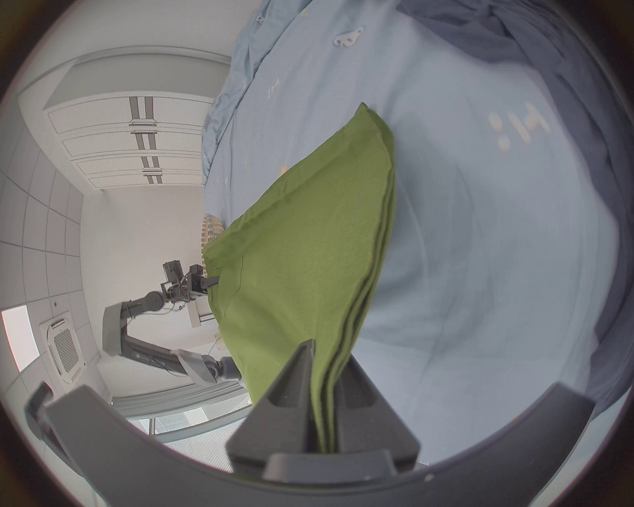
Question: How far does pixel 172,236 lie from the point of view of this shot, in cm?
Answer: about 253.3 cm

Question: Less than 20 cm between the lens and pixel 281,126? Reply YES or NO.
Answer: NO

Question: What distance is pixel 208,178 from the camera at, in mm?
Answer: about 1036 mm

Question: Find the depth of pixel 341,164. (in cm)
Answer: about 15.3 cm

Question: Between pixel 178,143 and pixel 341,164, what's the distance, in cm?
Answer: about 192.6 cm

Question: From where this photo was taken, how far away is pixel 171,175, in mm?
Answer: about 1633 mm

